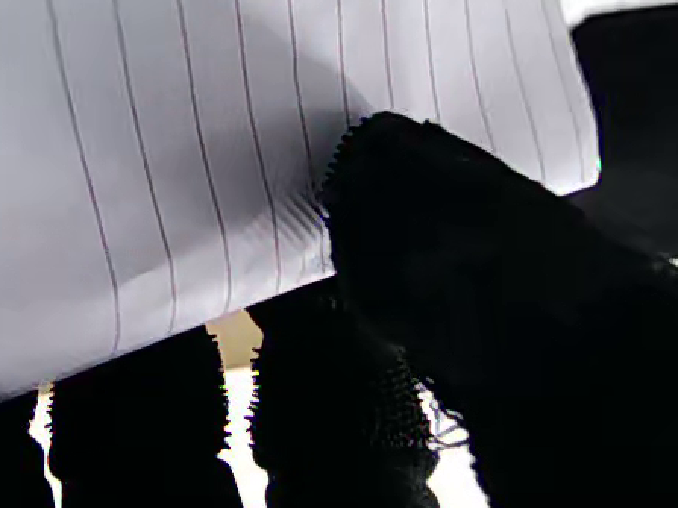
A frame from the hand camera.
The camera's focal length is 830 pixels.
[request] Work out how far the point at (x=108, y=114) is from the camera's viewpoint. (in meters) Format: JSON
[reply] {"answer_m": 0.090}
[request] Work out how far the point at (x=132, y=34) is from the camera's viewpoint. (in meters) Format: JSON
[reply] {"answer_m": 0.091}
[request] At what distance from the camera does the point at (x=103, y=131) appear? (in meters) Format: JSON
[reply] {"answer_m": 0.090}
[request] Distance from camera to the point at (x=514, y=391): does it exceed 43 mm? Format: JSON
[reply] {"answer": true}
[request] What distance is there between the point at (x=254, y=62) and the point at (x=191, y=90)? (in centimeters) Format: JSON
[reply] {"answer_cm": 0.9}
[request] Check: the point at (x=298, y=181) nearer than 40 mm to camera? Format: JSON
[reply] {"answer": false}
